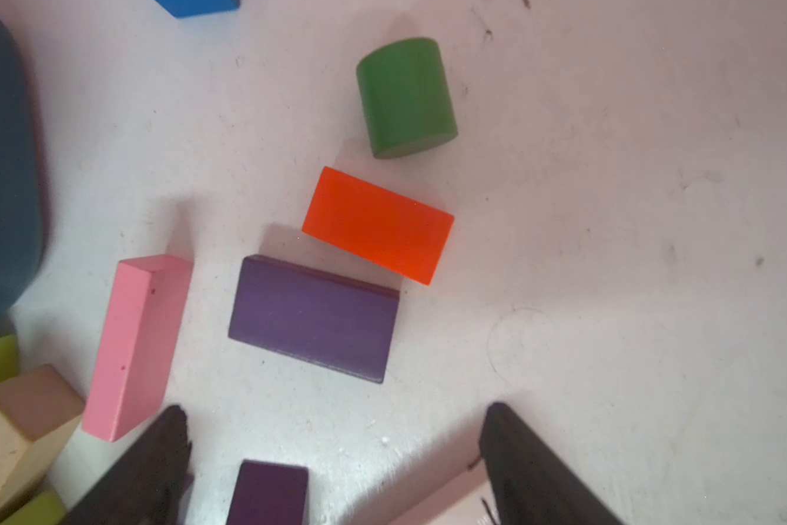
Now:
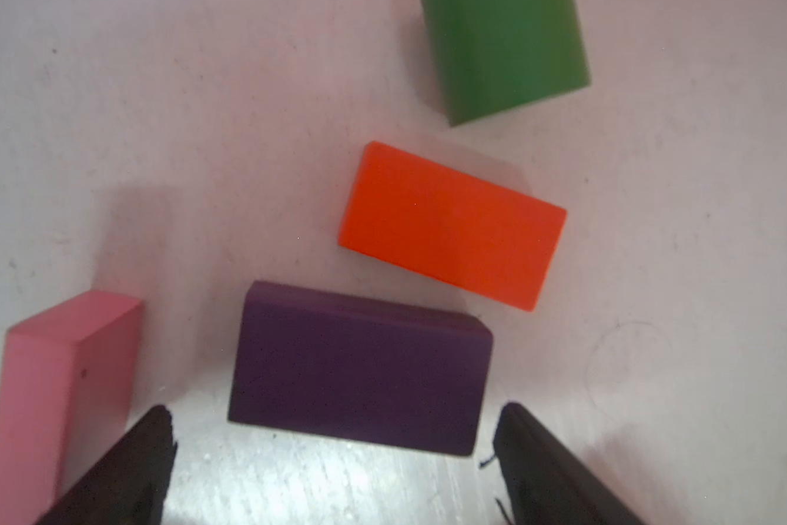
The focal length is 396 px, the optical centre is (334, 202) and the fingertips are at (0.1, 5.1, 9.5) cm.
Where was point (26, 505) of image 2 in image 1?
[115, 375]
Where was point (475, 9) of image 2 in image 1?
[378, 87]
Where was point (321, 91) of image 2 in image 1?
[303, 134]
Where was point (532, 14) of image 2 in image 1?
[411, 90]
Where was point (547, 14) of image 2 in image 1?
[420, 90]
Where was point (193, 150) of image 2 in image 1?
[225, 171]
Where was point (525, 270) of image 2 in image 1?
[425, 257]
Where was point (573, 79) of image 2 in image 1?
[445, 131]
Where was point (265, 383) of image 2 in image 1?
[252, 317]
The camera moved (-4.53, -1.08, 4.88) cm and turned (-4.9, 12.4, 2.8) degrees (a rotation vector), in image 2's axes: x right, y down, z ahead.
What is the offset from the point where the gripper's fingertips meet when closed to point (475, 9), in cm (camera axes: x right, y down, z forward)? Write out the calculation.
In image 1: (378, 87)
Lens distortion: small
With the camera's turn undone = (378, 87) rotated by (4.9, -12.4, -2.8) degrees = (285, 49)
Disparity in x = 285 - 475 = -190 px
Pixels from centre = 285 - 334 = -49 px
Depth = (focal length * move right - pixels from centre * move ahead) / disparity = (396 * (-4.53) - (-49) * 4.88) / (-190) = (-1793.88 - (-239.12)) / (-190) = -1554.76 / (-190) = 8.2 cm
Right of the camera ~ 2.9 cm
Down from the camera ~ -3.7 cm
From the fingertips = (right, down, depth) - fingertips = (2.9, -3.7, 8.2) - (0.1, 5.1, 9.5) = (2.8, -8.8, -1.3) cm
Between the fingers? no
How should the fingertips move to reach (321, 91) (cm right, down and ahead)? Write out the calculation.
In image 1: (303, 134)
Lens distortion: small
With the camera's turn undone = (303, 134) rotated by (4.9, -12.4, -2.8) degrees = (208, 99)
Disparity in x = 208 - 321 = -113 px
Pixels from centre = 208 - 334 = -126 px
Depth = (focal length * move right - pixels from centre * move ahead) / disparity = (396 * (-4.53) - (-126) * 4.88) / (-113) = (-1793.88 - (-614.88)) / (-113) = -1179 / (-113) = 10.4 cm
Right of the camera ~ -0.3 cm
Down from the camera ~ -2.7 cm
From the fingertips = (right, down, depth) - fingertips = (-0.3, -2.7, 10.4) - (0.1, 5.1, 9.5) = (-0.4, -7.8, 0.9) cm
Between the fingers? no
